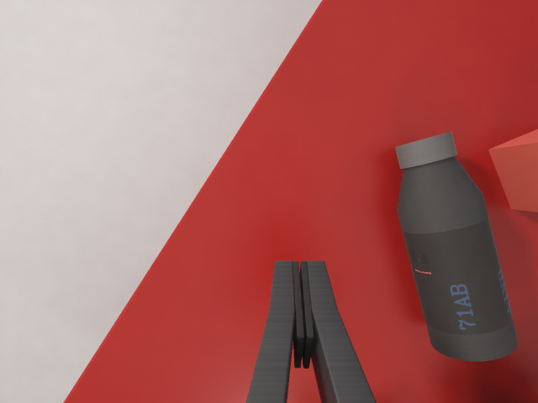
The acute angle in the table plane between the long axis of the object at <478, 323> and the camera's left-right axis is 75 deg.
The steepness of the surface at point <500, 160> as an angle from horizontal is 90 deg.
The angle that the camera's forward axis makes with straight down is 4 deg.
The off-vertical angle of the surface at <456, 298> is 60 deg.
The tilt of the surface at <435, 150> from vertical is 85 deg.
